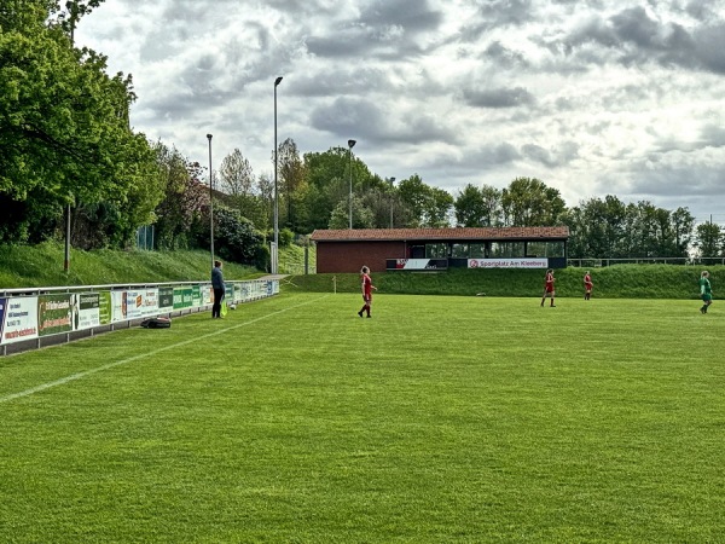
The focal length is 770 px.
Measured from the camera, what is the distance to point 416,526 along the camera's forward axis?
4.73 m

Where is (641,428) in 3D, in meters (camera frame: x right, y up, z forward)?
(2.77, -1.55, 7.69)

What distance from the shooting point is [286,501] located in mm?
5254

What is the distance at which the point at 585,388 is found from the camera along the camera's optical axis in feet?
34.1

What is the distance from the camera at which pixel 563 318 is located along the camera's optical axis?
27.1 m

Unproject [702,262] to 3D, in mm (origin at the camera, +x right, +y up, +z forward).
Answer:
(30978, 825, 70500)

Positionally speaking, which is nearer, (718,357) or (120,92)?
(718,357)

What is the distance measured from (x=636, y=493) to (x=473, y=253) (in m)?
65.7

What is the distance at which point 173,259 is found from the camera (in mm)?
60312

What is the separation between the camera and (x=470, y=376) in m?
11.6

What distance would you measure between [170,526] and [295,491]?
1.01 m

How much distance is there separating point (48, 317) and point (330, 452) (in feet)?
39.4

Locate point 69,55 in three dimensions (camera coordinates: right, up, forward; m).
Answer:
(-11.61, 8.59, 30.67)

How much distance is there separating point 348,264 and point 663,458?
217ft

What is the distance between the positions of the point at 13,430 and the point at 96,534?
3.52 metres

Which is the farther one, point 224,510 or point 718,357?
point 718,357

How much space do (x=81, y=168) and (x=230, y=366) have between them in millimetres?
18746

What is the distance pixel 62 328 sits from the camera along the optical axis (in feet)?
57.2

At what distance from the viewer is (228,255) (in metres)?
74.4

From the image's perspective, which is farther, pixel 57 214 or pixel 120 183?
pixel 57 214

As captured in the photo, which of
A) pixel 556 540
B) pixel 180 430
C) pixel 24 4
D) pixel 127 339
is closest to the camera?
pixel 556 540

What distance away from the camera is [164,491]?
547cm

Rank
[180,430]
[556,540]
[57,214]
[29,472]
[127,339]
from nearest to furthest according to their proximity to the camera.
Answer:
[556,540] < [29,472] < [180,430] < [127,339] < [57,214]
